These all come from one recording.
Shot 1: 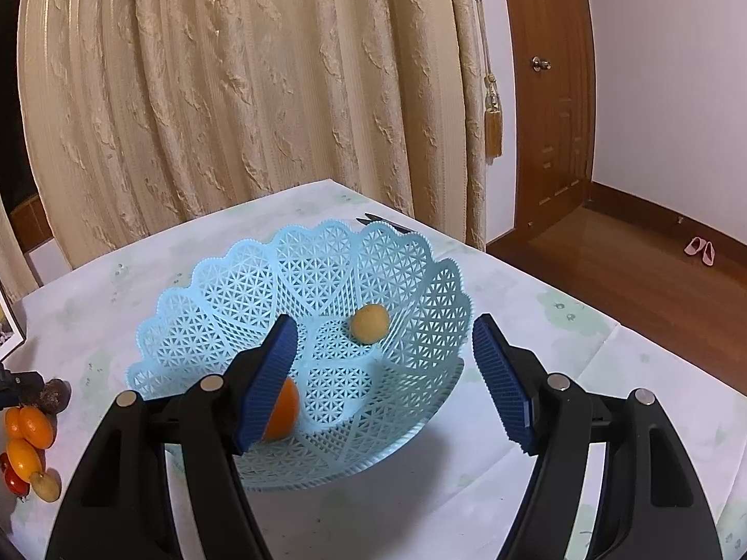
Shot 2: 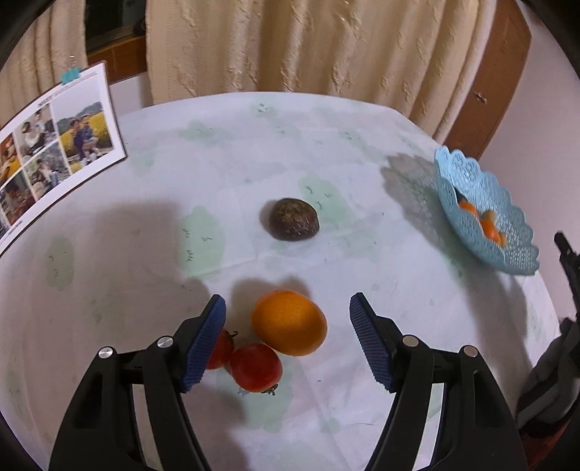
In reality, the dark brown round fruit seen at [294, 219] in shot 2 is 0.04 m wide.
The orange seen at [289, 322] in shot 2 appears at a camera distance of 0.11 m.
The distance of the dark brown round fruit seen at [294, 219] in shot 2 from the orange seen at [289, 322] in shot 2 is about 0.08 m.
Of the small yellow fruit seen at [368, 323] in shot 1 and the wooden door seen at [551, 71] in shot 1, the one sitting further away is the wooden door.
